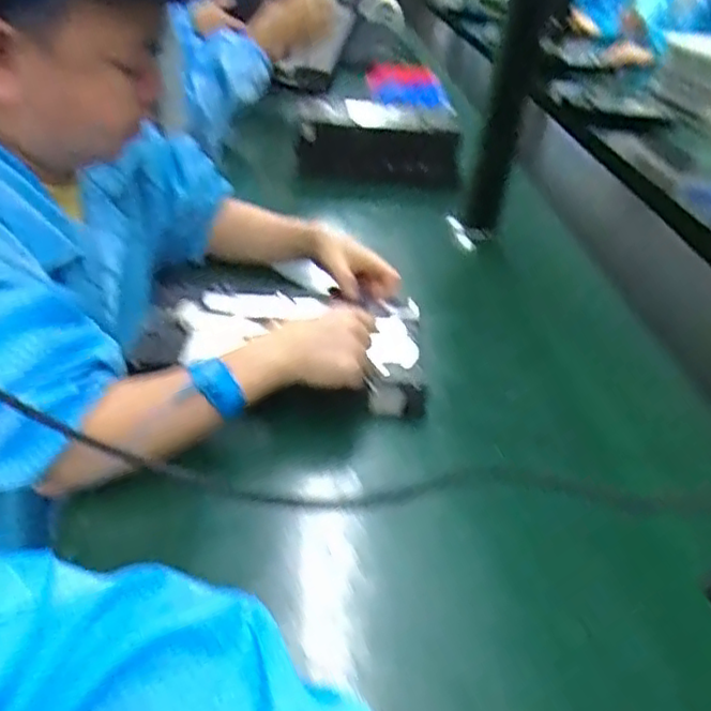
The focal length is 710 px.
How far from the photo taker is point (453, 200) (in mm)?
1005

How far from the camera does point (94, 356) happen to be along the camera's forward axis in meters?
0.457

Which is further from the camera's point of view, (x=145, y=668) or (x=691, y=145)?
(x=691, y=145)

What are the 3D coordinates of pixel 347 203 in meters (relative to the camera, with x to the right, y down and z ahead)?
(-0.012, -0.223, 1.038)

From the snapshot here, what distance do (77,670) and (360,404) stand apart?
1.023ft

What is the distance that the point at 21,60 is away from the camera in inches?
17.18

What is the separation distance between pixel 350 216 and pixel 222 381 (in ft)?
1.851

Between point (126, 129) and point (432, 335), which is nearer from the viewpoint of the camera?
point (126, 129)

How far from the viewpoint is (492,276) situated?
847 millimetres

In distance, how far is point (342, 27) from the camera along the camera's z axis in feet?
4.187

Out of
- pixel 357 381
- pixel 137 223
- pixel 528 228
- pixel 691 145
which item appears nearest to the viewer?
pixel 357 381

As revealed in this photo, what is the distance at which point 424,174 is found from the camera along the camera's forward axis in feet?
3.647

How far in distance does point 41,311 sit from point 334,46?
106.3cm

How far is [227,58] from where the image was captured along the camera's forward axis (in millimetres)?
1112

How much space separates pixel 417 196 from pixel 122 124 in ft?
2.008

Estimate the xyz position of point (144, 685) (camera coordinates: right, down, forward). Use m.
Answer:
(-0.084, 0.131, 0.280)

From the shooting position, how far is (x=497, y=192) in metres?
0.920

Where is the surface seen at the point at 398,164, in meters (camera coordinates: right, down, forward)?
(0.065, -0.288, 1.064)

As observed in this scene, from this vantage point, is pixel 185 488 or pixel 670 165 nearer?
pixel 185 488

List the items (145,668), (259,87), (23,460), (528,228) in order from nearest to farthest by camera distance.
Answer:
(145,668) < (23,460) < (528,228) < (259,87)

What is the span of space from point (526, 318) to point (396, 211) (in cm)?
30.8

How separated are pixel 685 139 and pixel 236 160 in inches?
57.75

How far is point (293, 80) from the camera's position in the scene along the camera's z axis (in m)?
1.367
